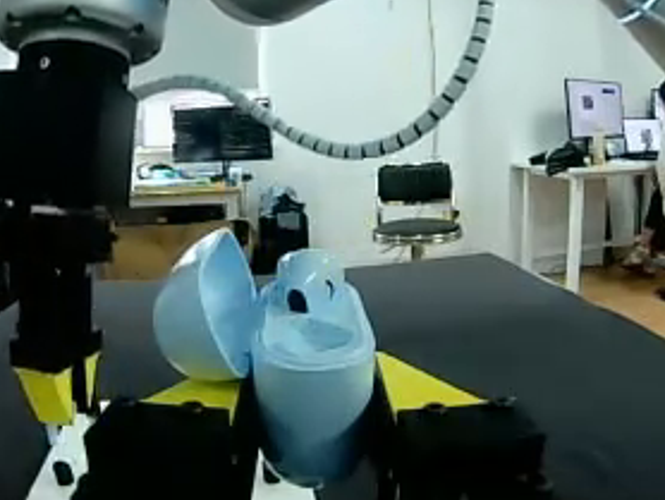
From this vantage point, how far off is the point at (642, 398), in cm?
I'd say 30.7cm.

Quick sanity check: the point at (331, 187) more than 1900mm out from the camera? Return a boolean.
true

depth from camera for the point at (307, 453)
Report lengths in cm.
Roughly 10.2cm.

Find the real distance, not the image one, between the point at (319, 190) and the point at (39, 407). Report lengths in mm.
The distance is about 2668mm.

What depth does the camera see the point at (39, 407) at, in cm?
Its depth is about 21.2cm.

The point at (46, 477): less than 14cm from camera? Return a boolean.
false

